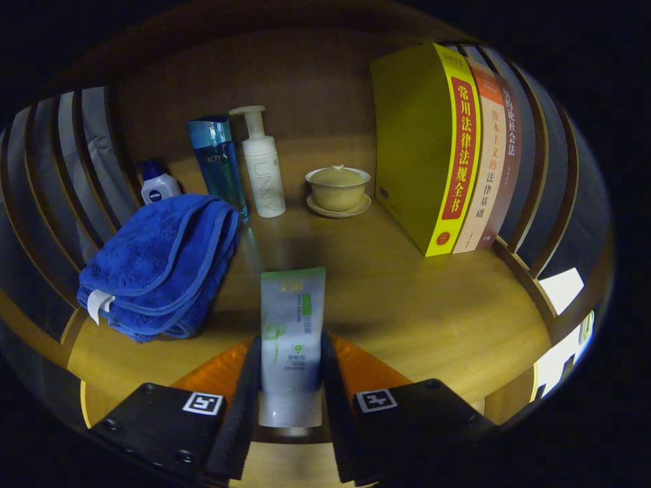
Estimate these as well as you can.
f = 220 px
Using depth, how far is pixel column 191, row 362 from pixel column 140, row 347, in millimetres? 65 mm.
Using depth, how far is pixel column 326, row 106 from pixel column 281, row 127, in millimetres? 73 mm.
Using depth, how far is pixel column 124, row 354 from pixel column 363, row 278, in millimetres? 256 mm.
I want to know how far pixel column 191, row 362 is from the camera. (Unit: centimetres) 12.9 cm.
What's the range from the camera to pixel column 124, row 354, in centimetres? 11.8 cm.
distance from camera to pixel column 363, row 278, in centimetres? 20.9 cm.
